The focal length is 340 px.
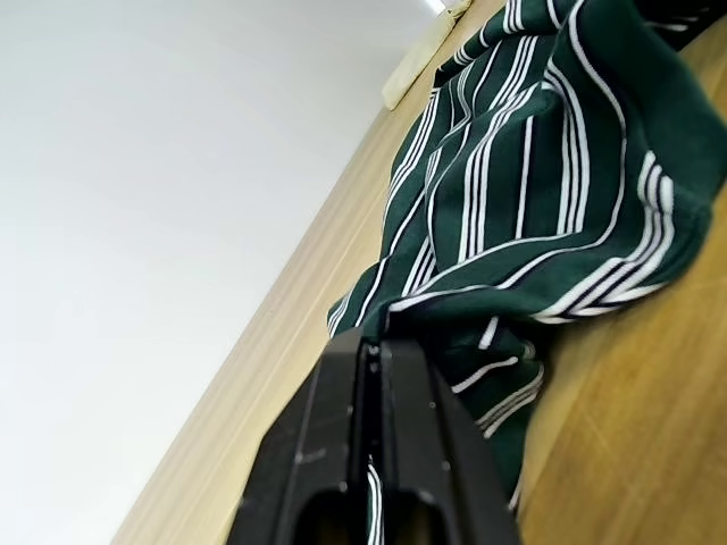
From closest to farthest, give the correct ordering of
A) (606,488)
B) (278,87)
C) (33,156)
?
(606,488)
(33,156)
(278,87)

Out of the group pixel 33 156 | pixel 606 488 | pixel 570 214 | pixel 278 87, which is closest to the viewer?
pixel 606 488

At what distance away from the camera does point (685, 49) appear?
134 millimetres

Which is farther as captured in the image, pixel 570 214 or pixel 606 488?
pixel 570 214

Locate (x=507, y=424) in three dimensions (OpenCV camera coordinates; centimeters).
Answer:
(4.4, 4.2, 11.0)

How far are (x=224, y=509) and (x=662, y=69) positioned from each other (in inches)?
16.15

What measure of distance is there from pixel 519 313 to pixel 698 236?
52 millimetres

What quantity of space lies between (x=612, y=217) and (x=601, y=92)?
0.055 metres

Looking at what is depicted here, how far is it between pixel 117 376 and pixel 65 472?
17.9 cm

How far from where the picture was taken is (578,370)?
10.7 centimetres

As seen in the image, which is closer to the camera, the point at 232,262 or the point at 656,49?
the point at 656,49

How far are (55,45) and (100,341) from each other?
473 mm

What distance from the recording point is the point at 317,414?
6.4 centimetres

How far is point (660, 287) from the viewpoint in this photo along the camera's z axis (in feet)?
0.327

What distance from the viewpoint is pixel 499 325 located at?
0.103 m

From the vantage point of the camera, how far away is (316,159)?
2.356ft

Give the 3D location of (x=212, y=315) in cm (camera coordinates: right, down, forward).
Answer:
(-29.7, 4.1, 65.2)

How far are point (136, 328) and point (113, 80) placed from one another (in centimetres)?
41.4

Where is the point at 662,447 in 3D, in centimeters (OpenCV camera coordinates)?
(7.8, 4.1, 9.1)

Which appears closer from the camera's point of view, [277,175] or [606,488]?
[606,488]

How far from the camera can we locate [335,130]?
73.1 cm

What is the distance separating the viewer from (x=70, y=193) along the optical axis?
0.549 metres

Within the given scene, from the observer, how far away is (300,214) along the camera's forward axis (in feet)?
2.334
